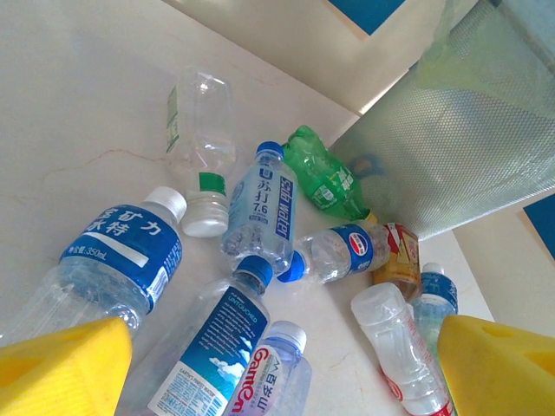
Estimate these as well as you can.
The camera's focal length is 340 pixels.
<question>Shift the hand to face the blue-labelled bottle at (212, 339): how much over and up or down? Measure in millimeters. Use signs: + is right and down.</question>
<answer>(-42, 93)</answer>
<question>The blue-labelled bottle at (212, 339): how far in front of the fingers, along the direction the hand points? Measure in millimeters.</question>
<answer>85</answer>
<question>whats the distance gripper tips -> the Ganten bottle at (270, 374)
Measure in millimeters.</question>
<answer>152</answer>
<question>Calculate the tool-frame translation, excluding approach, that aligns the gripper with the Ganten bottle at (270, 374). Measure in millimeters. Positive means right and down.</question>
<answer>(-7, 125)</answer>
